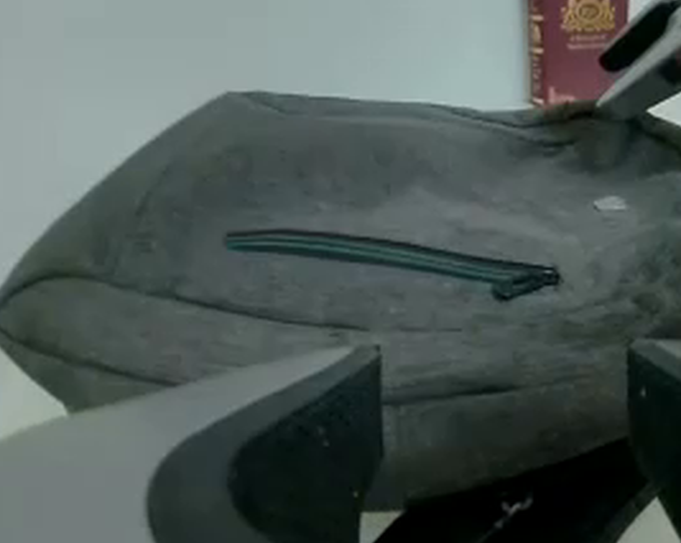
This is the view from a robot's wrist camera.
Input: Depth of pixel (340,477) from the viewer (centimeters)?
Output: 8.5 centimetres.
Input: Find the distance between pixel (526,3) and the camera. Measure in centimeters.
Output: 41.7 centimetres.
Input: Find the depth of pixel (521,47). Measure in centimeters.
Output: 46.0 centimetres.
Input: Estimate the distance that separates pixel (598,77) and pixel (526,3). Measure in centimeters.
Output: 16.6 centimetres.
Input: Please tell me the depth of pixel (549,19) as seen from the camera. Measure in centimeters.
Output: 40.0 centimetres.
